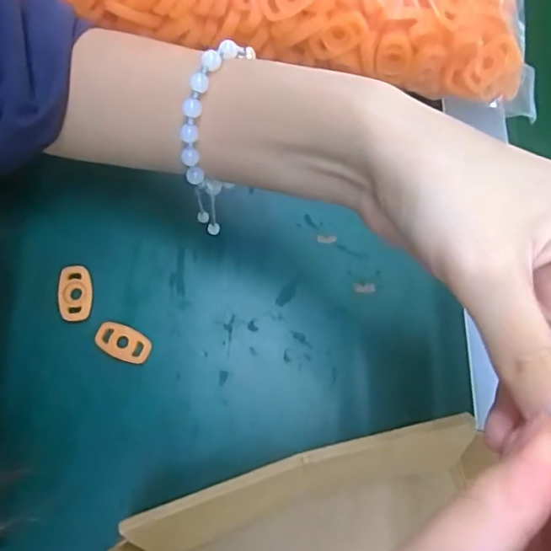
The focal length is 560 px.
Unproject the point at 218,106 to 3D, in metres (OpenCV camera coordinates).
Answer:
(-0.024, -0.071, 0.234)

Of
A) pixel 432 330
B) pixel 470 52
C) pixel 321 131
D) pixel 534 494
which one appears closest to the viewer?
pixel 534 494

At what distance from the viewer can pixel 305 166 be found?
0.722ft

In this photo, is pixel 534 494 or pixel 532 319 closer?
pixel 534 494

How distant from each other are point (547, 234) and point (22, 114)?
22.8 cm

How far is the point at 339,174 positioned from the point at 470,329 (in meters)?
0.168

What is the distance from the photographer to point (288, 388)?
32.6cm

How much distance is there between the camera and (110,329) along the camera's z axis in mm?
327

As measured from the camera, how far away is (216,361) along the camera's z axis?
327mm

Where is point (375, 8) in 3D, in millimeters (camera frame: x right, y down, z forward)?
(53, -141, 295)

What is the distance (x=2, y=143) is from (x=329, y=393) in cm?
21.8

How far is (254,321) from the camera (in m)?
0.336

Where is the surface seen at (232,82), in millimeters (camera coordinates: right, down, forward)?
(-18, -80, 232)

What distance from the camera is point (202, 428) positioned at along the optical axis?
1.031ft

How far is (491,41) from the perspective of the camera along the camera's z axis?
0.982 ft

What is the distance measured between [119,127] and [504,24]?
210mm

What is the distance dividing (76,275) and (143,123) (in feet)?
0.353

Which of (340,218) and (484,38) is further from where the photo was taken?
(340,218)

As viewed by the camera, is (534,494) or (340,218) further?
(340,218)

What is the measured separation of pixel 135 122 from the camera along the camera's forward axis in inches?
10.92

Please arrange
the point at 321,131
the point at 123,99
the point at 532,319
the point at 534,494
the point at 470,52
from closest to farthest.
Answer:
the point at 534,494
the point at 532,319
the point at 321,131
the point at 123,99
the point at 470,52

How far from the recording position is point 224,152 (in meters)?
0.240
